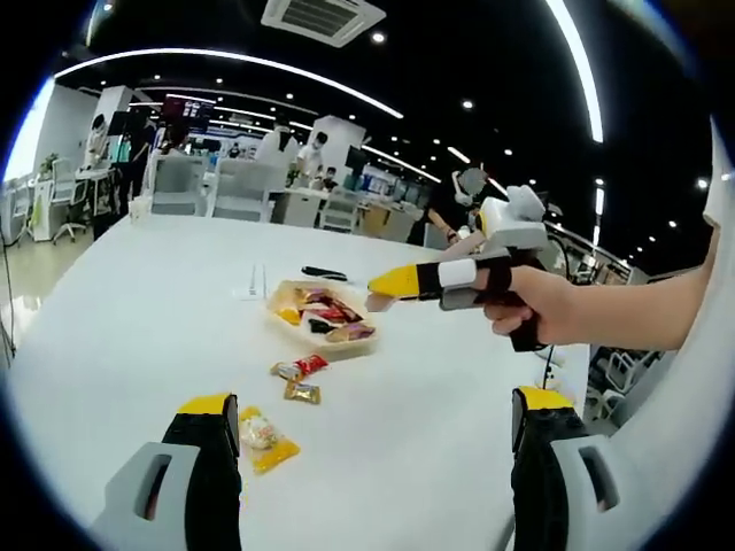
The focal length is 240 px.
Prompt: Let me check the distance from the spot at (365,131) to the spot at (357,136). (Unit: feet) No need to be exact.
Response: 1 ft

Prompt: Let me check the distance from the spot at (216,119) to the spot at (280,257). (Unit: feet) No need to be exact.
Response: 23 ft

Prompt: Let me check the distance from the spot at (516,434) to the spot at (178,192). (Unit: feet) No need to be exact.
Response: 7 ft

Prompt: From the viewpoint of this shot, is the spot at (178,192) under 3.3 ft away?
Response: No

